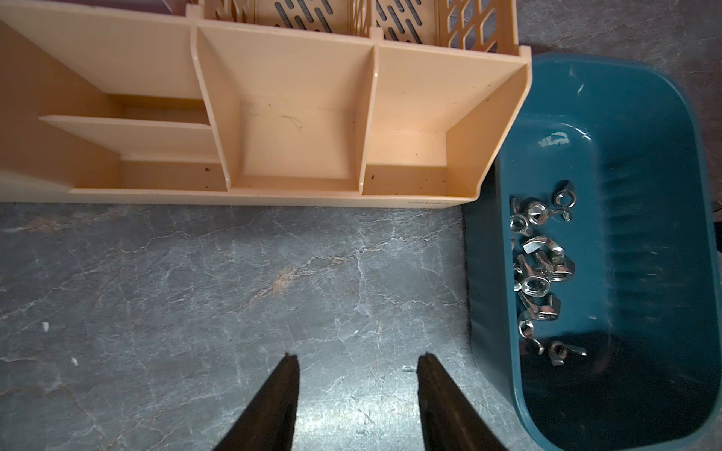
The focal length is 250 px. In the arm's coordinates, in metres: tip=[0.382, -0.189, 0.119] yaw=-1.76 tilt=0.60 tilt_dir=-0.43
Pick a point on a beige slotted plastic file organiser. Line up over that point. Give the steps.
Beige slotted plastic file organiser: at (214, 105)
Spot straight below the gripper: (336, 306)
Offset right in the picture: about -0.068 m
Offset up in the picture: about 0.110 m
Picture right, in the arm's axes = (cos(yaw), sin(yaw)) = (cos(-1.76), sin(-1.76)) = (-0.188, -0.982)
Picture up, in the arm's axes = (-sin(yaw), cos(yaw)) = (0.982, -0.188)
Move = offset right * picture right + offset up * picture up = -0.068 * (-0.188, -0.982) + 0.110 * (0.982, -0.188) = (0.121, 0.046) m
Goal = tip + move = (0.382, -0.189) + (0.121, 0.046) = (0.503, -0.143) m
Length of the move = sqrt(0.121^2 + 0.046^2) = 0.129 m
Lined up before moving (within 0.02 m)? 0.129 >= 0.02, so no
